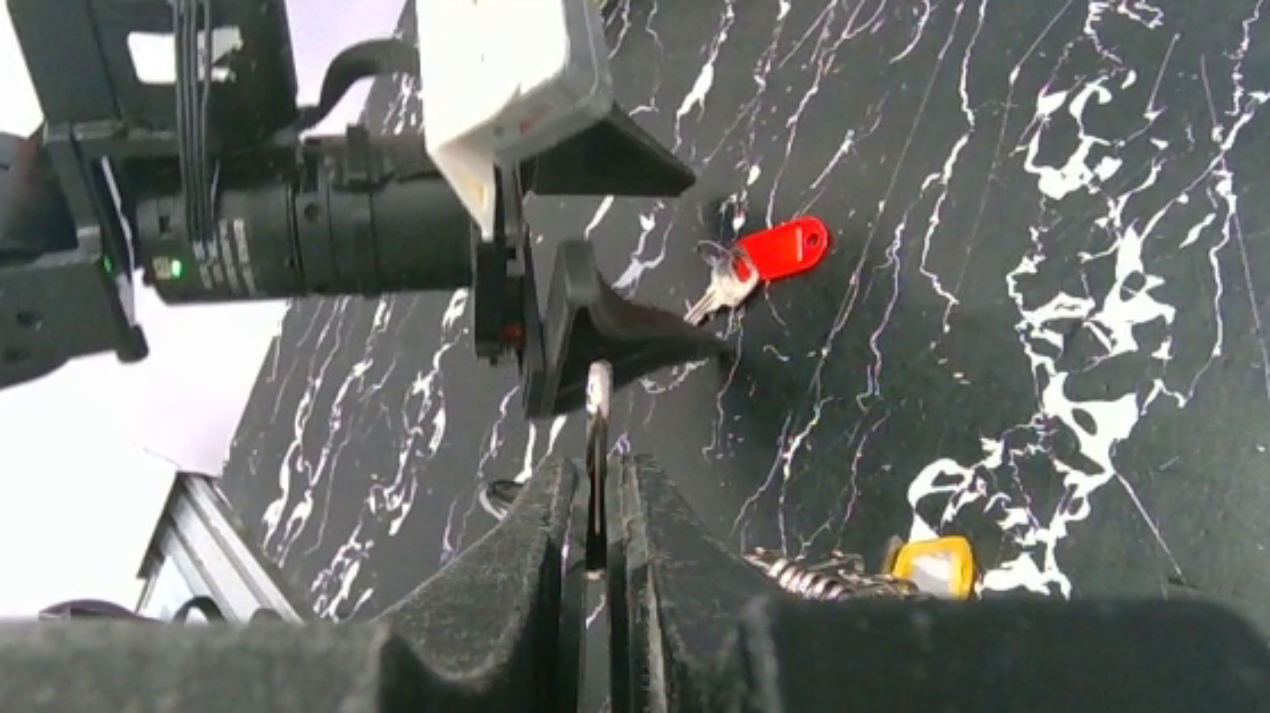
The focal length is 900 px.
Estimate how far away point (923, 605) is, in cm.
3.5
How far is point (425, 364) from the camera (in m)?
0.534
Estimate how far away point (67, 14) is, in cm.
23.3
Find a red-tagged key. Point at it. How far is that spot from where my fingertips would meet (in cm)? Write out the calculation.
Where the fingertips would meet: pixel (573, 456), depth ≈ 14.9 cm
Red-tagged key: pixel (784, 250), depth ≈ 35.6 cm
Ahead = object depth − fingertip depth = 35.6 − 14.9 = 20.7 cm
Right of the fingertips ≈ 7.3 cm
Down from the fingertips ≈ -5.8 cm
Straight-line distance = √(ahead² + right² + down²) = √(20.7² + 7.3² + (-5.8)²) = 22.7 cm
